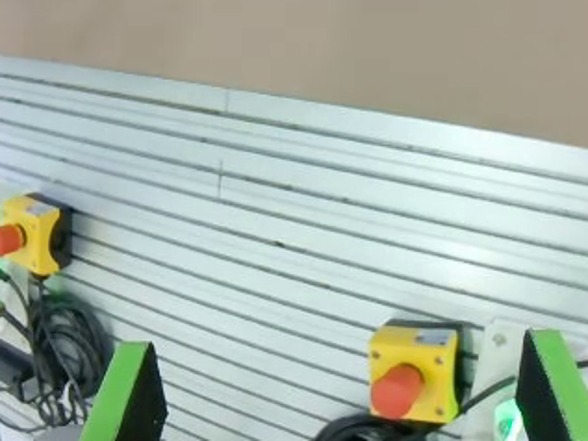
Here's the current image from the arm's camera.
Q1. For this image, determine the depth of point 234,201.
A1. Maybe 0.689m.

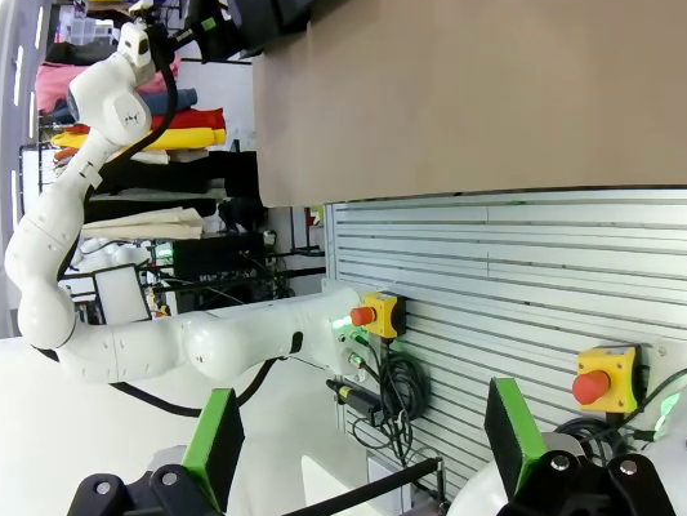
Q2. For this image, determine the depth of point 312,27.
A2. Maybe 0.843m.

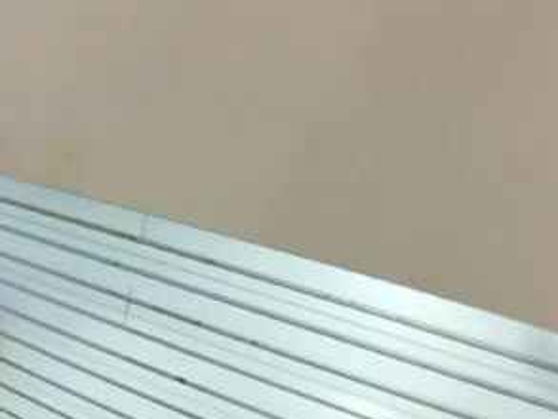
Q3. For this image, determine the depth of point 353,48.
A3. Maybe 0.442m.

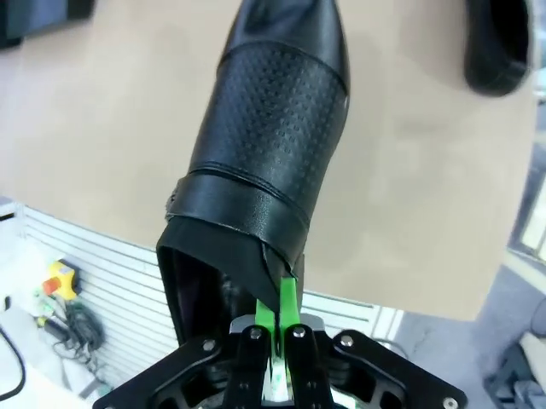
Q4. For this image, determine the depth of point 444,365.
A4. Maybe 1.344m.

